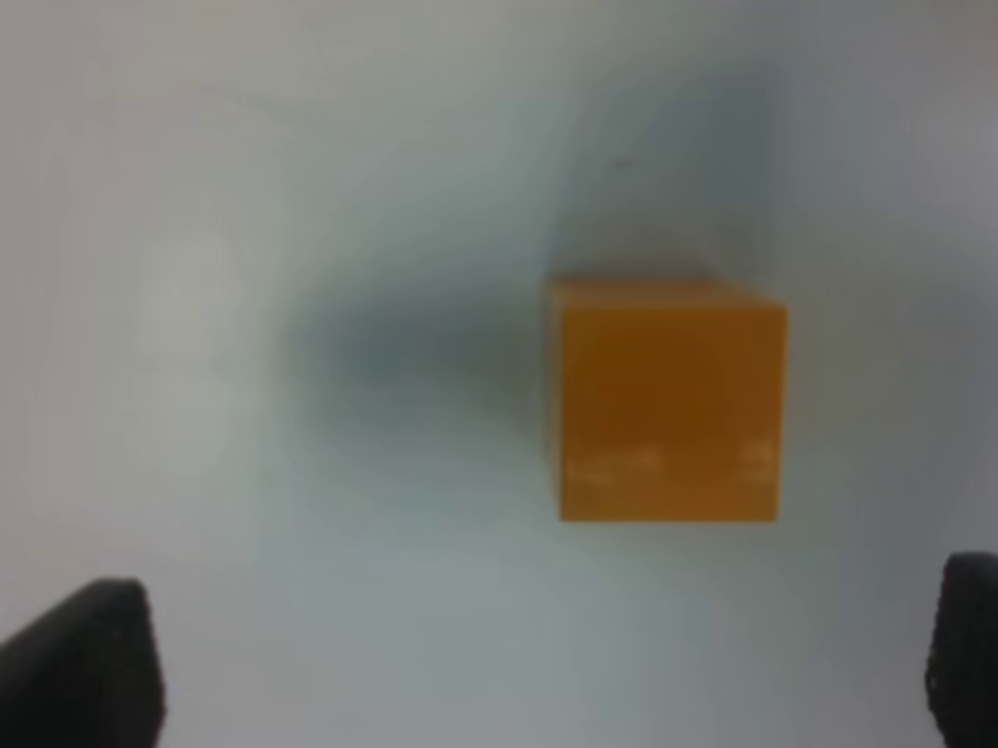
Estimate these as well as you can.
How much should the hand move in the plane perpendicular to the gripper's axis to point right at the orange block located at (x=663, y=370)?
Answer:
Right: 25 mm, up: 14 mm
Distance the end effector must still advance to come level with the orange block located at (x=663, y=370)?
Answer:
52 mm
